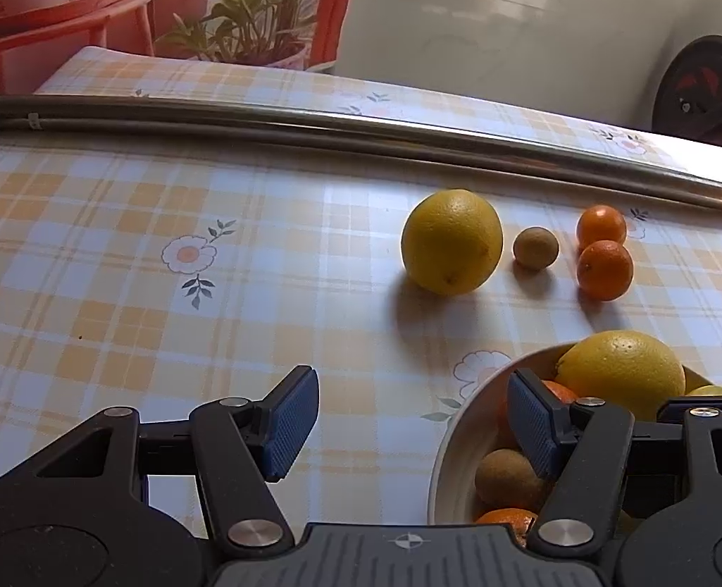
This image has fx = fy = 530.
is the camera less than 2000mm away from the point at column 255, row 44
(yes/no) Yes.
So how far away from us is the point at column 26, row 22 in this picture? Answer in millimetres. Roughly 603mm from the viewpoint.
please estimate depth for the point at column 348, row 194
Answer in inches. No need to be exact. It's about 14in away.
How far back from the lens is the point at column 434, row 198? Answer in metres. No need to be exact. It's 0.28m away.
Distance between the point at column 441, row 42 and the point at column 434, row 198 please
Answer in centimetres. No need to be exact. 127cm
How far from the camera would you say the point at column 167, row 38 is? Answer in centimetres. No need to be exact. Maybe 83cm.
